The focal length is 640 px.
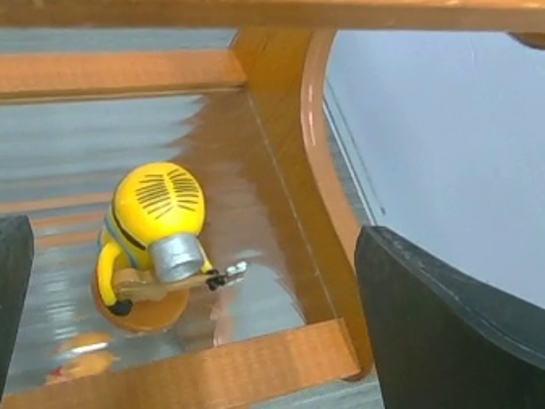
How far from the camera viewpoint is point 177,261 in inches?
6.67

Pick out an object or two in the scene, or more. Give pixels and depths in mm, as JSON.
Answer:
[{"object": "yellow figurine", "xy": [154, 244], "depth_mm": 170}]

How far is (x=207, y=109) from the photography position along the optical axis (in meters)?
0.265

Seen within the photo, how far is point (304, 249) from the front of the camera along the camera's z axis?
24.7 cm

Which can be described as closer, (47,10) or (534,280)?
(47,10)

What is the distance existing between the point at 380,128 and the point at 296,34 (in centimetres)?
29.7

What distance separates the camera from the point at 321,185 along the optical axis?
23.6cm

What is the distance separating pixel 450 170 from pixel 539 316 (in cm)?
37.9

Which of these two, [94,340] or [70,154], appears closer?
[94,340]

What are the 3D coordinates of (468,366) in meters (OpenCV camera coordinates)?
(0.027, 0.022, 0.092)

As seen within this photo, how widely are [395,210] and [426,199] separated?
26 millimetres

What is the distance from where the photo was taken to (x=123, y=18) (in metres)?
0.087

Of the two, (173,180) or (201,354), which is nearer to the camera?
(173,180)

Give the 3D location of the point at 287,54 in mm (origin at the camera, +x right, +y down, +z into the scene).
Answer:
(5, -58, 243)

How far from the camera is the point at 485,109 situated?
0.433 m

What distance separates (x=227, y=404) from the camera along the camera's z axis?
200mm

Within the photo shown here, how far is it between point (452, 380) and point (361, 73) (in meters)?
0.465

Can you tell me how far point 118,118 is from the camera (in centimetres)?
24.7
